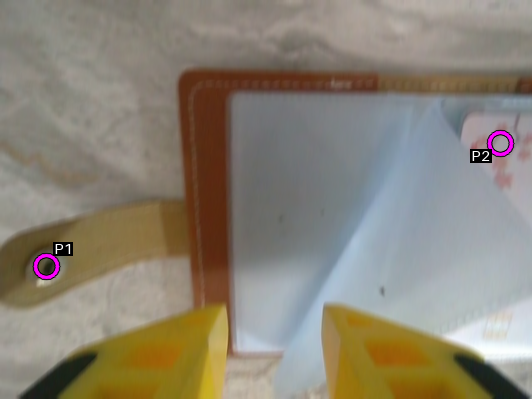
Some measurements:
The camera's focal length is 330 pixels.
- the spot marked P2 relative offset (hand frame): Right by 3in, up by 2in and forward by 1in.
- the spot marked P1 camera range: 5in.
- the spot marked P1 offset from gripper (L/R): Left by 3in.
